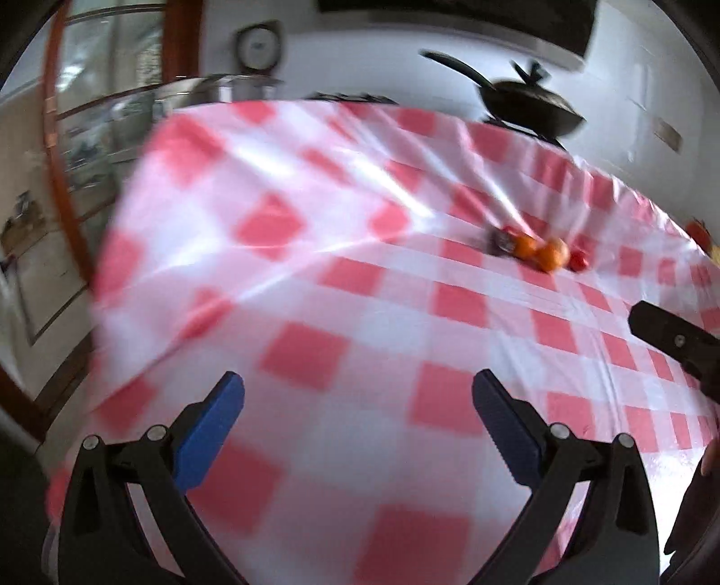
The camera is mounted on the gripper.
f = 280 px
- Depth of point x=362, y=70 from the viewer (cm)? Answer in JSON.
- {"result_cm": 74.7}
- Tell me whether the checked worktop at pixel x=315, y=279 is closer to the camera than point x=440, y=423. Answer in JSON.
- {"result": false}
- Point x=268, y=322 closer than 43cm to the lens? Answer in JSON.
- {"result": true}
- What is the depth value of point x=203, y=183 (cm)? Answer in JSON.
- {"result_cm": 18.3}
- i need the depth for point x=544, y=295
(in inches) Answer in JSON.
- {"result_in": 11.2}
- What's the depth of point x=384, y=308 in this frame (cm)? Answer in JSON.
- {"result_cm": 24.6}
